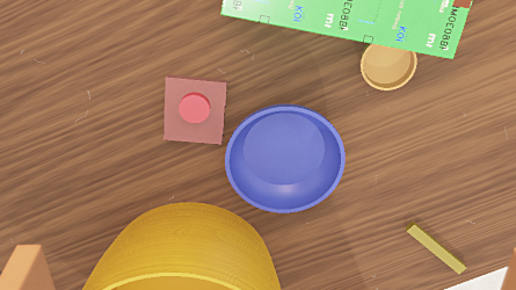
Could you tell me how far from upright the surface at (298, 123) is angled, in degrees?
approx. 90 degrees
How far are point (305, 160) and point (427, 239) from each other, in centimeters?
approx. 15.9 centimetres
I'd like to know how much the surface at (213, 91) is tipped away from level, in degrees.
approx. 0 degrees
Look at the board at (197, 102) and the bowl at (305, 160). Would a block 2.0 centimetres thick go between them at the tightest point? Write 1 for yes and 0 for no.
0
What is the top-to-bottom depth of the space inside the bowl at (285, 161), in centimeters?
approx. 2.3 centimetres
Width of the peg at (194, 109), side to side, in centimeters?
approx. 2.7 centimetres
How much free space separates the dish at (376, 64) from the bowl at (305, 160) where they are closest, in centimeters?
approx. 4.9 centimetres
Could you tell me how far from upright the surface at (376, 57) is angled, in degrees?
approx. 90 degrees
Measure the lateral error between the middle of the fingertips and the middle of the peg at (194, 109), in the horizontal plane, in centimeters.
approx. 13.5 centimetres
